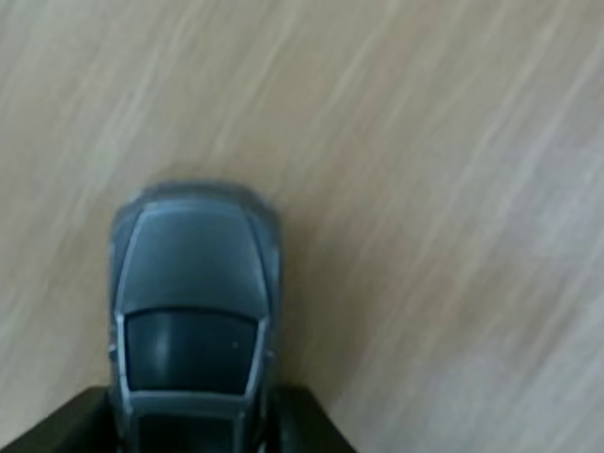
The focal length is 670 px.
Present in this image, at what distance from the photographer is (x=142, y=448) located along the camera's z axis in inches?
3.87

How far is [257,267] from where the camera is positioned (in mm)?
97

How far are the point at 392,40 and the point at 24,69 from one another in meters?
0.059

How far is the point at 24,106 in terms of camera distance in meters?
0.107

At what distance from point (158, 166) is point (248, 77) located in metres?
0.021

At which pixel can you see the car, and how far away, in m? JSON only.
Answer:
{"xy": [190, 382], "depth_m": 0.096}

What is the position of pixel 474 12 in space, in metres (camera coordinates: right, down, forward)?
(0.026, -0.032, 0.102)

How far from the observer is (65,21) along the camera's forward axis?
4.06 inches

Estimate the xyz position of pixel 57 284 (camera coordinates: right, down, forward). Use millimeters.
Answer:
(-44, 10, 116)

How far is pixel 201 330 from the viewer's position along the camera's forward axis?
0.095m

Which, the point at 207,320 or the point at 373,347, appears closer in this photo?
the point at 207,320

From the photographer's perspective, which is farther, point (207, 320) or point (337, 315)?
point (337, 315)

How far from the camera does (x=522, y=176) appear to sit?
10.9 cm

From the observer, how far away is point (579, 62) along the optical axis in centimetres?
10.3

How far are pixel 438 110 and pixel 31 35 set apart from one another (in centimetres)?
6.6

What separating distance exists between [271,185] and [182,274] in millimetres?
24

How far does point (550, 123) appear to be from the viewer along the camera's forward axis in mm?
106
